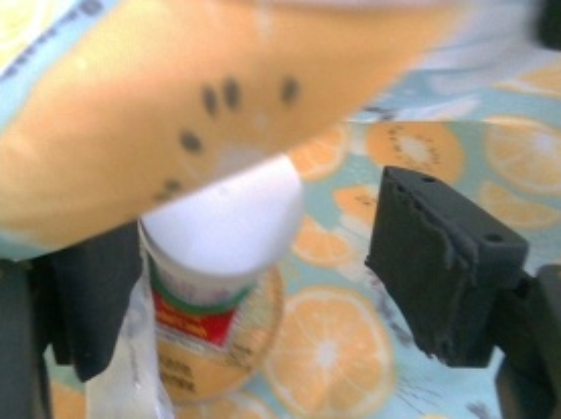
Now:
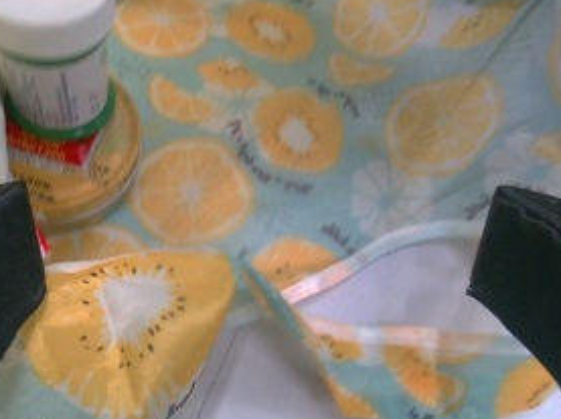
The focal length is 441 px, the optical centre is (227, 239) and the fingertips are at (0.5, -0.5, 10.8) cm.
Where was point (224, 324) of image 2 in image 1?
out of view
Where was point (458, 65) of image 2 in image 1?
out of view
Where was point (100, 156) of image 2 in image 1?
[242, 334]
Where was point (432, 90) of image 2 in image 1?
out of view
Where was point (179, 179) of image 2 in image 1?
[313, 338]
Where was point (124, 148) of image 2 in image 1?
[267, 324]
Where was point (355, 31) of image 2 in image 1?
[512, 156]
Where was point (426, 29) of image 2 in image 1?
out of view
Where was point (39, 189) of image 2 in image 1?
[178, 373]
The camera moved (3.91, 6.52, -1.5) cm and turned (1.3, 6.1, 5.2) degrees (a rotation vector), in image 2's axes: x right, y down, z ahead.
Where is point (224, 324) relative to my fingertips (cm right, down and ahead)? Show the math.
Same point in image 1: out of view, so can't triangulate
Depth ≈ 16.6 cm
Right of the camera = (x − centre x) × depth ÷ focal length = (224 − 227) × 16.6 ÷ 441 = -0.1 cm
Down from the camera = (y − centre y) × depth ÷ focal length = (324 − 239) × 16.6 ÷ 441 = 3.2 cm
From the fingertips = (right, down, depth) − fingertips = (-0.1, 3.2, 16.6) − (0.5, -0.5, 10.8) = (-0.6, 3.7, 5.8) cm
Between the fingers? no
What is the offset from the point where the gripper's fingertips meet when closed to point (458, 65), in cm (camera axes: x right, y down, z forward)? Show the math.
Same point in image 1: out of view, so can't triangulate
Depth ≈ 20.4 cm
Right of the camera = (x − centre x) × depth ÷ focal length = (458 − 227) × 20.4 ÷ 441 = 10.7 cm
Down from the camera = (y − centre y) × depth ÷ focal length = (65 − 239) × 20.4 ÷ 441 = -8.0 cm
From the fingertips = (right, down, depth) − fingertips = (10.7, -8.0, 20.4) − (0.5, -0.5, 10.8) = (10.2, -7.5, 9.6) cm
Between the fingers? no
